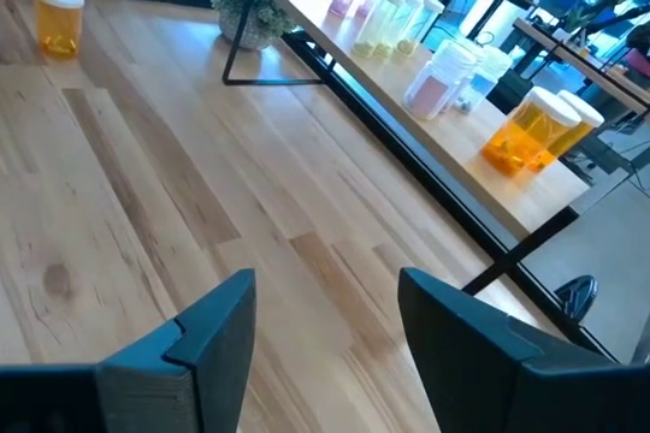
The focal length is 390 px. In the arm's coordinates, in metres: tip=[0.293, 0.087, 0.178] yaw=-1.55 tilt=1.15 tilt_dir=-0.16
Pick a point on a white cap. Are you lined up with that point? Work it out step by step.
White cap: at (590, 114)
Spot straight below the gripper: below the picture
Gap right in the picture ≈ 0.263 m
Gap up in the picture ≈ 0.236 m
Picture right, in the arm's axes = (cos(yaw), sin(yaw)) = (cos(-1.55), sin(-1.55)) = (0.021, -1.000)
Picture up, in the arm's axes = (-sin(yaw), cos(yaw)) = (1.000, 0.021)
Move = gap right · picture right + gap up · picture up = 0.263 · (0.021, -1.000) + 0.236 · (1.000, 0.021) = (0.242, -0.258) m
Goal = tip + move = (0.293, 0.087) + (0.242, -0.258) = (0.535, -0.171) m
Length of the move = √(0.242² + (-0.258)²) = 0.354 m
Lined up (within 0.02 m)? 0.354 ≥ 0.02, so no
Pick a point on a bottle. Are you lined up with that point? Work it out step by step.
Bottle: at (544, 116)
Spot straight below the gripper: below the picture
Gap right in the picture ≈ 0.214 m
Gap up in the picture ≈ 0.221 m
Picture right, in the arm's axes = (cos(yaw), sin(yaw)) = (cos(-1.55), sin(-1.55)) = (0.021, -1.000)
Picture up, in the arm's axes = (-sin(yaw), cos(yaw)) = (1.000, 0.021)
Move = gap right · picture right + gap up · picture up = 0.214 · (0.021, -1.000) + 0.221 · (1.000, 0.021) = (0.225, -0.209) m
Goal = tip + move = (0.293, 0.087) + (0.225, -0.209) = (0.518, -0.122) m
Length of the move = √(0.225² + (-0.209)²) = 0.307 m
Lined up (within 0.02 m)? 0.307 ≥ 0.02, so no
